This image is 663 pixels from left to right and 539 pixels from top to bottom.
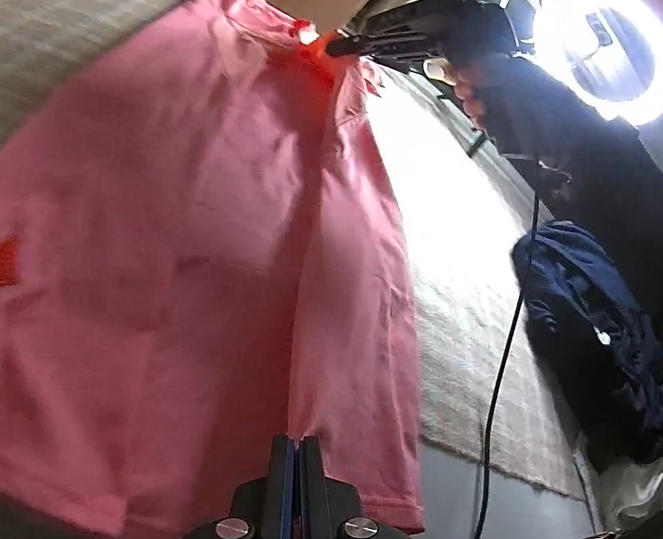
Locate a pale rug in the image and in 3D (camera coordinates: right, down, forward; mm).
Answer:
[469,304], at (123, 28, 346)

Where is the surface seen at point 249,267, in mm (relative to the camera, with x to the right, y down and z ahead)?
(-40, -1, 193)

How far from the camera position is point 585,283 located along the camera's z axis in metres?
0.493

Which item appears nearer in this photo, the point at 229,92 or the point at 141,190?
the point at 141,190

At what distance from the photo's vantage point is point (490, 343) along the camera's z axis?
0.340 metres

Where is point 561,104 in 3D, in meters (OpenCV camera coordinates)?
(0.174, -0.133, 0.255)

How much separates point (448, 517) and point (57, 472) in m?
0.207

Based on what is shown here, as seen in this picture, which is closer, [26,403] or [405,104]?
[26,403]

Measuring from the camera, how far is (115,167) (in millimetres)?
174

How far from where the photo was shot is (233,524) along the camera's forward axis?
0.225ft

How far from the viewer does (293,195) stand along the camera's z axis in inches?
9.68

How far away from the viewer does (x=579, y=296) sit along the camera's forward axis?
48.1 centimetres

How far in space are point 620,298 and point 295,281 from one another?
54.8cm

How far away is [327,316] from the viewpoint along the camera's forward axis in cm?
18.5

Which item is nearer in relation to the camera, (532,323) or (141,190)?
(141,190)

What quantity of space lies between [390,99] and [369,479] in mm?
498

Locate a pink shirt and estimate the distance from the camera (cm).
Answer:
(147, 264), 16.0 cm

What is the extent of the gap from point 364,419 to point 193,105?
0.213 m

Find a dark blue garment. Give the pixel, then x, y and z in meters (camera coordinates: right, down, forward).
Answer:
[587,330], at (0.321, 0.061, 0.430)

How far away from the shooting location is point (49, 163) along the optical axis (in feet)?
0.499

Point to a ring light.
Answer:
(606, 54)
